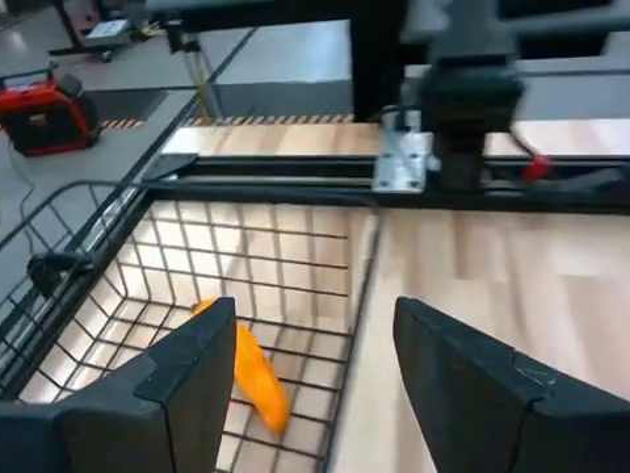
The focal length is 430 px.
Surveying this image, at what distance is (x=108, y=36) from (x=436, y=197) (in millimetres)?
3713

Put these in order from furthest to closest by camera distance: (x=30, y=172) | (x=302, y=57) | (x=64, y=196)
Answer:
(x=302, y=57) > (x=30, y=172) > (x=64, y=196)

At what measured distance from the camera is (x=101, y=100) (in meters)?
2.907

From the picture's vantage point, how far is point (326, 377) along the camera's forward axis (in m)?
0.332

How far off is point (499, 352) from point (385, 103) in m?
0.717

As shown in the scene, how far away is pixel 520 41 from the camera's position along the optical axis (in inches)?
25.78

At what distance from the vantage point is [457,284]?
38.9cm

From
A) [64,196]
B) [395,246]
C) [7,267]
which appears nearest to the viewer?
[395,246]

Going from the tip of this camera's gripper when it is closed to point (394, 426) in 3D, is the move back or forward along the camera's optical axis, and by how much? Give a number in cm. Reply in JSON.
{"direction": "forward", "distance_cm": 19.2}

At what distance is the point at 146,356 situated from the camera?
70 millimetres

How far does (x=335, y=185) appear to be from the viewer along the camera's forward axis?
1.618 feet

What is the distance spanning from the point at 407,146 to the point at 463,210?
0.107 m

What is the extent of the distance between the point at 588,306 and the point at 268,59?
2.972 meters

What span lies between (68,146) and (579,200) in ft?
8.731

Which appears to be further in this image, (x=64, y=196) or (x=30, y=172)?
(x=30, y=172)

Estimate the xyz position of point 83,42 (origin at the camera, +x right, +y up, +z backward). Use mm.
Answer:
(-1923, 1609, -3361)

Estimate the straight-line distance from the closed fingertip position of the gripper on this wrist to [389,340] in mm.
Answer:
259

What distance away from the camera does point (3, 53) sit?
379.7 centimetres

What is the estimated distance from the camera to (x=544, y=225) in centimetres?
43.1

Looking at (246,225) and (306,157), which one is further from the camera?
(306,157)

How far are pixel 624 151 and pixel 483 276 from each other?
25.1 centimetres

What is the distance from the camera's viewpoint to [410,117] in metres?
0.558

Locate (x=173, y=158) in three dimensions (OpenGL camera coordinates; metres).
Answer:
(-0.191, 0.105, -0.559)

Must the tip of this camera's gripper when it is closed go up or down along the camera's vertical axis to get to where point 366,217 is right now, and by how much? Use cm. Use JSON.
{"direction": "up", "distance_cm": 4.0}

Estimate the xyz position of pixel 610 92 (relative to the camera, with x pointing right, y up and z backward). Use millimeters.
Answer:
(1409, 687, -2152)

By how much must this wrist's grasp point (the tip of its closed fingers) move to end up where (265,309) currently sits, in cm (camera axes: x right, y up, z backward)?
(-4.6, -4.7, -27.7)

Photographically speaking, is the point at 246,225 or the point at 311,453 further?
the point at 246,225
